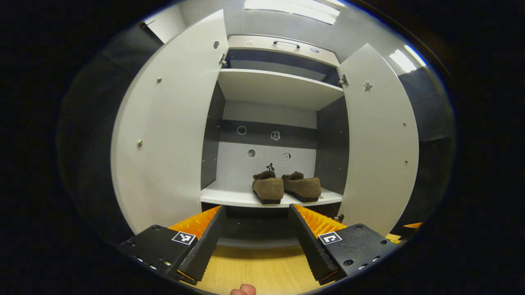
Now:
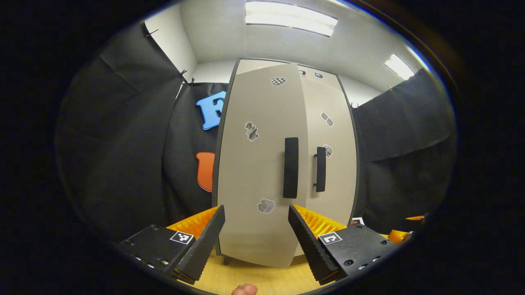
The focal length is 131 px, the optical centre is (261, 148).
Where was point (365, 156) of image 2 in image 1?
hidden
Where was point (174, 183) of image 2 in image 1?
hidden
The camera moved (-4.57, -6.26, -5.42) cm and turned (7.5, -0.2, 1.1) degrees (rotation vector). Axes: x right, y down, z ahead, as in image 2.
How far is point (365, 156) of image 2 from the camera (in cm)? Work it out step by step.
Match in image 1: hidden, so can't triangulate
Depth by eye ≈ 110.6 cm
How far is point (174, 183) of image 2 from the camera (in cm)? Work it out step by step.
Match in image 1: hidden, so can't triangulate
Depth by eye ≈ 73.3 cm
